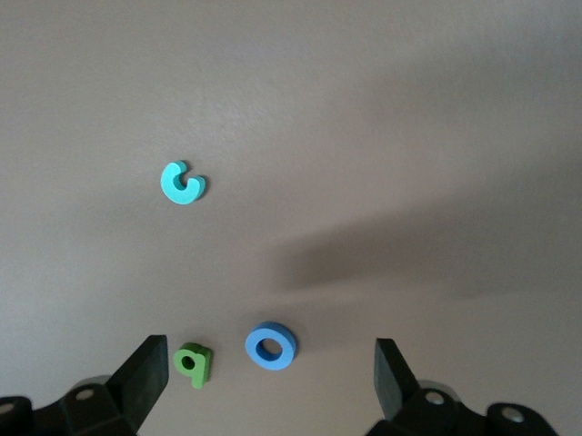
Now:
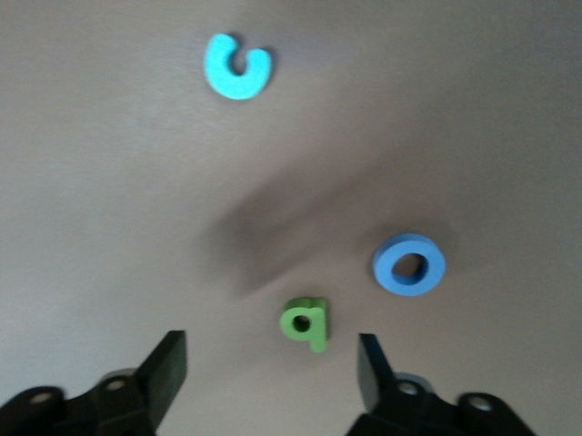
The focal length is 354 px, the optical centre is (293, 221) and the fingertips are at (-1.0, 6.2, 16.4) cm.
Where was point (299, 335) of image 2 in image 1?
[184, 371]
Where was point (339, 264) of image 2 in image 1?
[225, 329]
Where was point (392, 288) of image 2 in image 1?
[254, 358]
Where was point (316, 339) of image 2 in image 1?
[196, 377]
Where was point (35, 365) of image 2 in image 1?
out of view
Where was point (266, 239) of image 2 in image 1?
[177, 296]
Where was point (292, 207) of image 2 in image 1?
[200, 281]
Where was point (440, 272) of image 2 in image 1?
[289, 358]
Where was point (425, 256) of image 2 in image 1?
[280, 344]
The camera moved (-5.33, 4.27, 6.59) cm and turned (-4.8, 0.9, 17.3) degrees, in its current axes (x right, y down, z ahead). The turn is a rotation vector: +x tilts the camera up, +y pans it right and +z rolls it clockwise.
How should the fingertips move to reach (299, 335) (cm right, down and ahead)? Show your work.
Same point in image 1: (184, 371)
Lens distortion: small
Without the rotation = (184, 371) rotated by (4.8, -0.9, -17.3) degrees = (226, 363)
Disparity in x = 226 - 299 = -73 px
Pixels from centre = 226 - 293 = -67 px
Depth = (focal length · move right - pixels from centre · move ahead) / disparity = (354 · (-5.33) - (-67) · 6.59) / (-73) = (-1886.82 - (-441.53)) / (-73) = -1445.29 / (-73) = 19.8 cm
Right of the camera = (x - centre x) · depth / focal length = (299 - 293) · 19.8 / 354 = 0.3 cm
Down from the camera = (y - centre y) · depth / focal length = (335 - 221) · 19.8 / 354 = 6.4 cm
From the fingertips = (right, down, depth) - fingertips = (0.3, 6.4, 19.8) - (-1.0, 6.2, 16.4) = (1.3, 0.2, 3.4) cm
Between the fingers? no
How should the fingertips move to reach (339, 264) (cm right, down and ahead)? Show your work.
Same point in image 1: (225, 329)
Lens distortion: small
Without the rotation = (225, 329) rotated by (4.8, -0.9, -17.3) degrees = (251, 314)
Disparity in x = 251 - 339 = -88 px
Pixels from centre = 251 - 293 = -42 px
Depth = (focal length · move right - pixels from centre · move ahead) / disparity = (354 · (-5.33) - (-42) · 6.59) / (-88) = (-1886.82 - (-276.78)) / (-88) = -1610.04 / (-88) = 18.3 cm
Right of the camera = (x - centre x) · depth / focal length = (339 - 293) · 18.3 / 354 = 2.4 cm
Down from the camera = (y - centre y) · depth / focal length = (264 - 221) · 18.3 / 354 = 2.2 cm
From the fingertips = (right, down, depth) - fingertips = (2.4, 2.2, 18.3) - (-1.0, 6.2, 16.4) = (3.4, -4.0, 1.9) cm
Between the fingers? no
